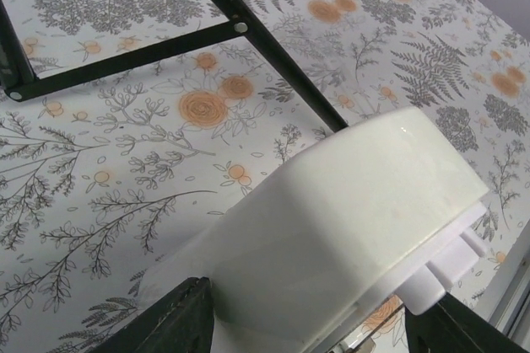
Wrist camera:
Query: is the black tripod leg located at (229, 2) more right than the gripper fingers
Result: no
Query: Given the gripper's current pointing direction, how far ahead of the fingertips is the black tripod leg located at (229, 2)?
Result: 0.142 m
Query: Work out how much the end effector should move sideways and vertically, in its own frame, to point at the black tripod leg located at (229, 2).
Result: 0.044 m left, 0.069 m up
